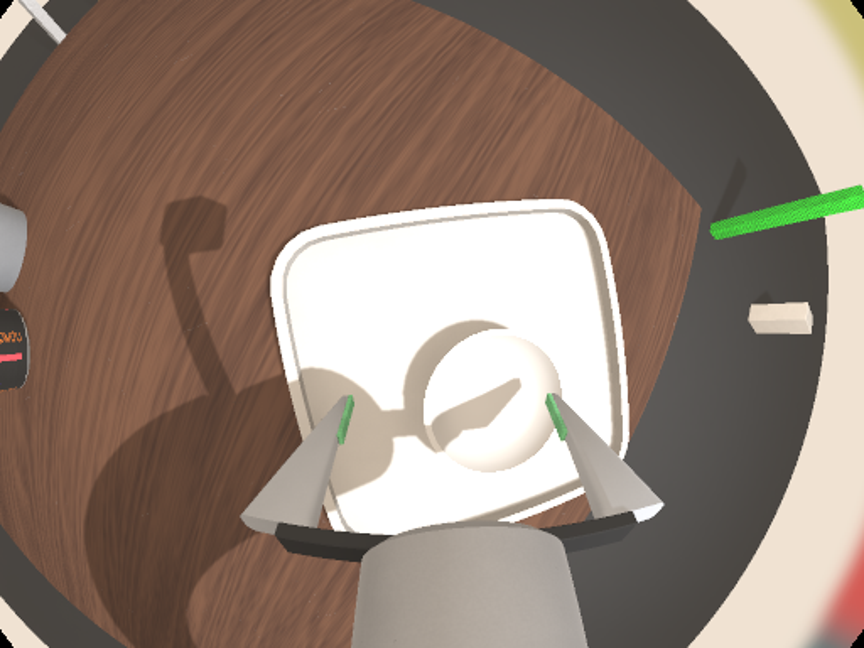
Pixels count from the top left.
### In gripper-forward terms, how far away is the bowl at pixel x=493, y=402 from the tips?
1.2 centimeters.

### What lateral correction lines the TCP up with the bowl?
(1) left 2.4 centimeters
(2) right 2.4 centimeters
(2)

### What up/down adjustment of the end effector, in its own frame, centers it on the tray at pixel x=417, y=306?
(1) up 3.6 centimeters
(2) down 3.6 centimeters
(1)

### left/right distance from the fingertips to the tray
Left 1.7 centimeters.

### Find the left/right offset of pixel x=574, y=151 relative to the tips of the gripper.
(1) left 9.0 centimeters
(2) right 9.0 centimeters
(2)

